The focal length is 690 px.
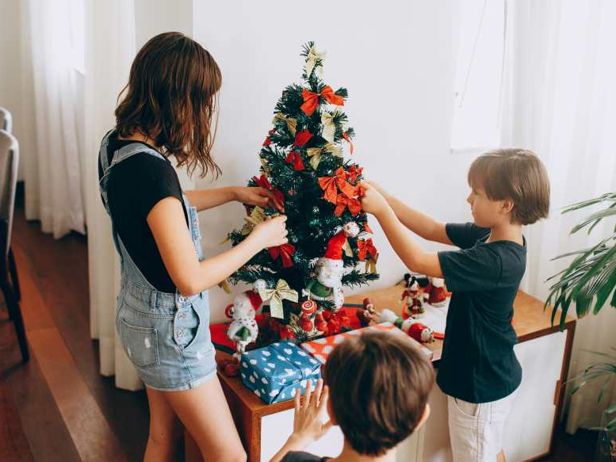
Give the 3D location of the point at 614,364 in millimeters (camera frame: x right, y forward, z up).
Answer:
(1139, 2564, -494)

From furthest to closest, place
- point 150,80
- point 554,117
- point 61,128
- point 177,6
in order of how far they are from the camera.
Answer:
point 61,128 → point 554,117 → point 177,6 → point 150,80

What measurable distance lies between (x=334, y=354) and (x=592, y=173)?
172 cm

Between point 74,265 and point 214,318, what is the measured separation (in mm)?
2027

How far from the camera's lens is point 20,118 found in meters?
5.26

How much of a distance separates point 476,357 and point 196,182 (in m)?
1.01

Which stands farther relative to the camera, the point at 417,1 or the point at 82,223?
the point at 82,223

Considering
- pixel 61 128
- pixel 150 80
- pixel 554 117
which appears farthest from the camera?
pixel 61 128

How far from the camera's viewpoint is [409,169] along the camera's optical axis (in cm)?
256

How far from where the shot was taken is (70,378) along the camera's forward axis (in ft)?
9.47

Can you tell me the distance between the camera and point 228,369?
1.95 metres

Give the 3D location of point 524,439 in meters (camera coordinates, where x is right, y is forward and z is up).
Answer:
(0.75, 2.39, -0.72)

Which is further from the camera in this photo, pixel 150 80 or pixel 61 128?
pixel 61 128

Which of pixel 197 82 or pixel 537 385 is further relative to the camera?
pixel 537 385

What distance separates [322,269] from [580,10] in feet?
4.42

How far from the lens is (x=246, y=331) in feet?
6.54

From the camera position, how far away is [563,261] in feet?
8.69

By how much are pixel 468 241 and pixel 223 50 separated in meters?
0.93

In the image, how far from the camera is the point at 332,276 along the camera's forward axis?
6.54 feet

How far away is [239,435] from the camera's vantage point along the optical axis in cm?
192

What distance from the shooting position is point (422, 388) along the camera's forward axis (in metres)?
1.12

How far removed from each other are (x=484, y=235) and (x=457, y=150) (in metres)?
0.77

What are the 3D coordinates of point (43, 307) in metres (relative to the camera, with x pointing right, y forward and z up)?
(-1.34, 3.52, -0.39)
